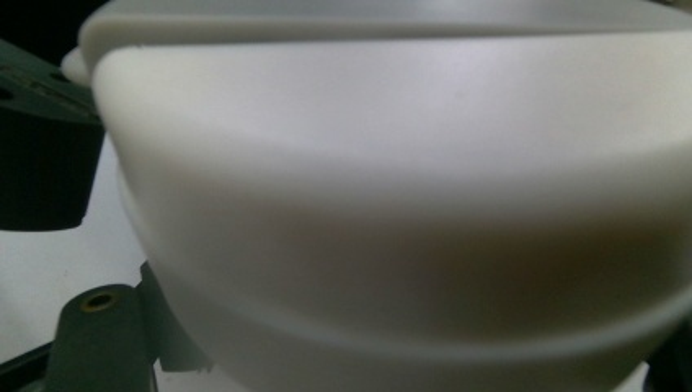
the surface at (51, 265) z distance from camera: 6.3 in
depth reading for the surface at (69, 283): 6.0 in
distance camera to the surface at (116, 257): 6.5 in
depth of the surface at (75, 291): 5.9 in
